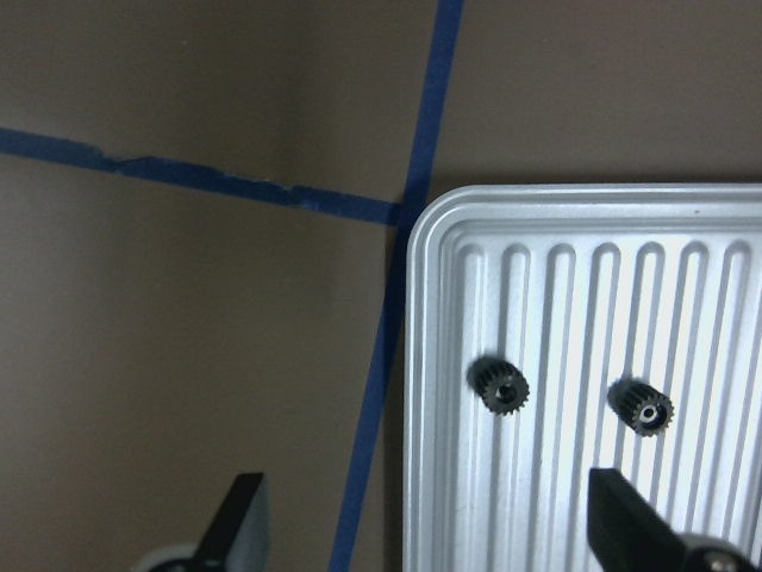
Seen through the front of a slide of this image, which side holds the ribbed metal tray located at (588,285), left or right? right
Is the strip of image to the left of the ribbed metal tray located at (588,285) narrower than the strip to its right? no
